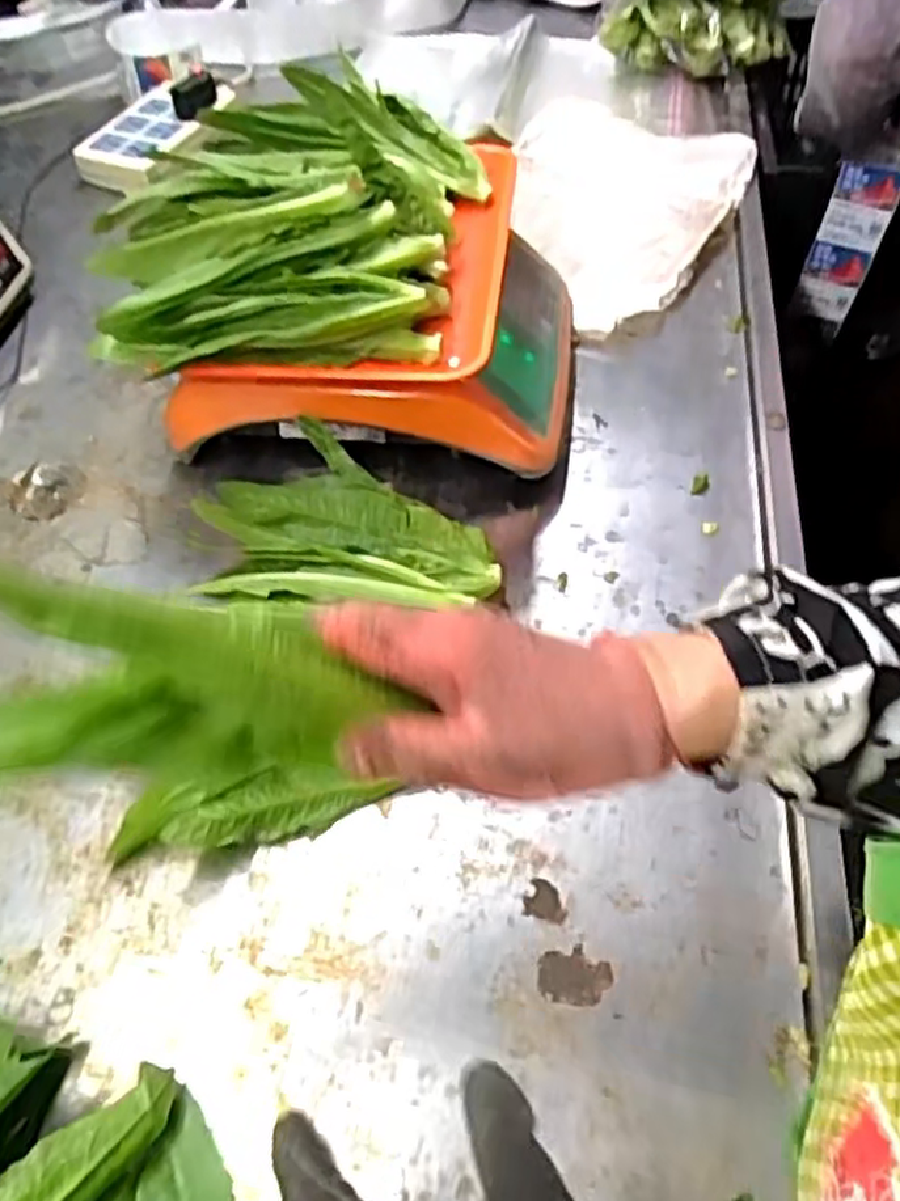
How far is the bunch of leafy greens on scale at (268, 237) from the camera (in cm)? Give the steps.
Edges: (121, 201), (486, 201)
Physical span ≈ 25.7 cm
Span in the image = 486 − 121 = 365 px
Focal length ≈ 930 px
Depth = focal length × physical span ÷ span in the image = 930 × 25.7 ÷ 365 = 65.5 cm
